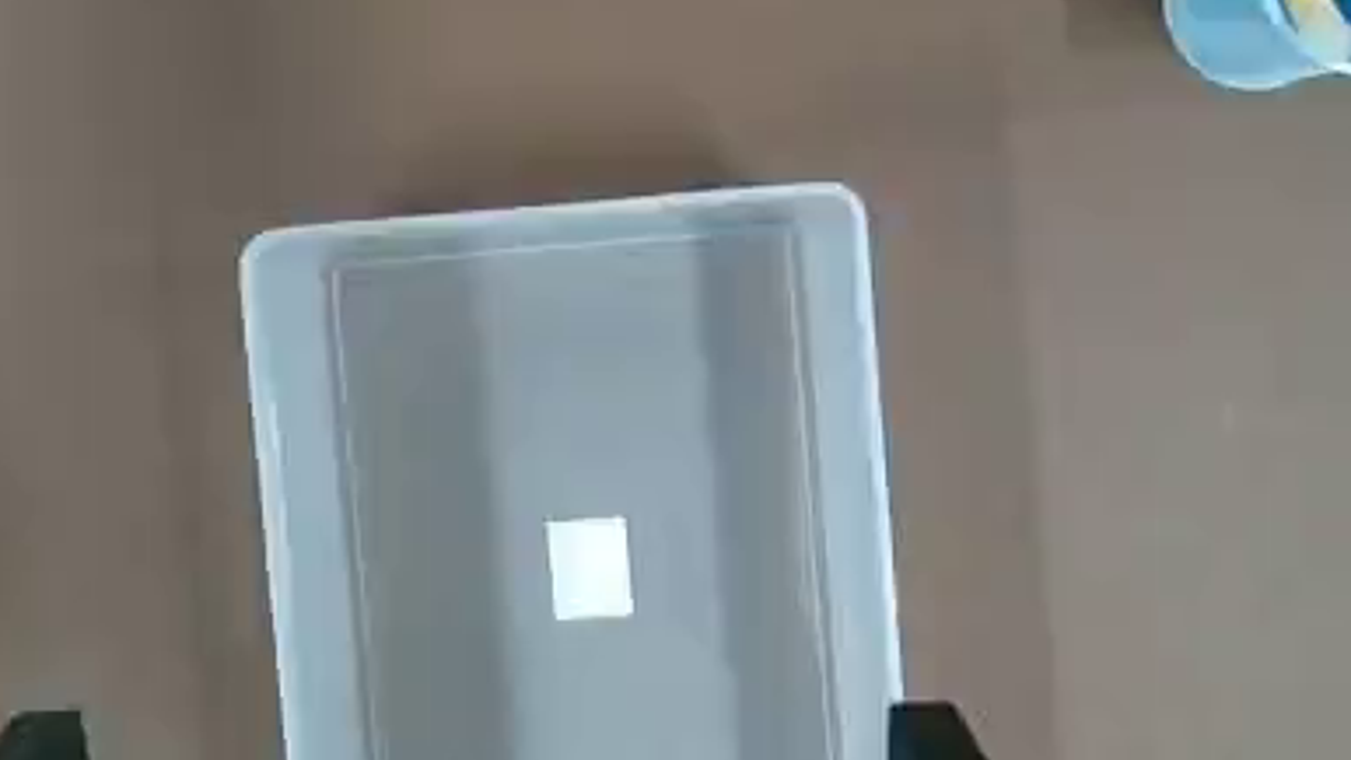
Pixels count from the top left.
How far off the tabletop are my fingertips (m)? 0.452 meters
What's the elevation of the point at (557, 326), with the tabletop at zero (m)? 0.000 meters
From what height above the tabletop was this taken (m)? 0.607 meters
